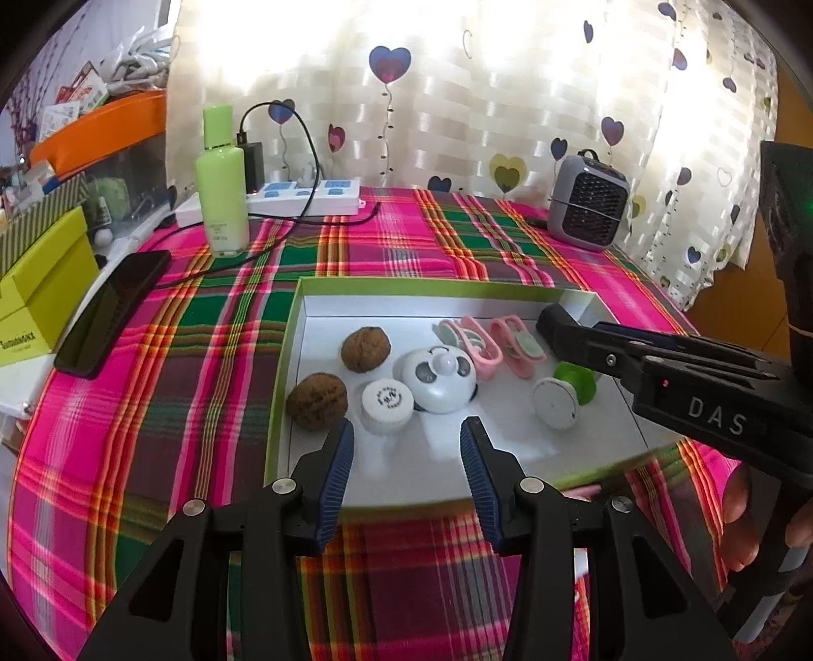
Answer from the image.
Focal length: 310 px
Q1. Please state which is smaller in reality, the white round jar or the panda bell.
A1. The white round jar.

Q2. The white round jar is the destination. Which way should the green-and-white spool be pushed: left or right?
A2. Left.

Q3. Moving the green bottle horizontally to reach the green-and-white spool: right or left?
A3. Right.

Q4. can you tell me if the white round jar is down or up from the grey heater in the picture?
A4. Down.

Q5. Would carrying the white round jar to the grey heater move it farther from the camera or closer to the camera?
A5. Farther.

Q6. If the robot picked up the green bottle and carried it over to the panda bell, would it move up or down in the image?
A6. Down.

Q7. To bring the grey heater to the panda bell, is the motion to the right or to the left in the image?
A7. Left.

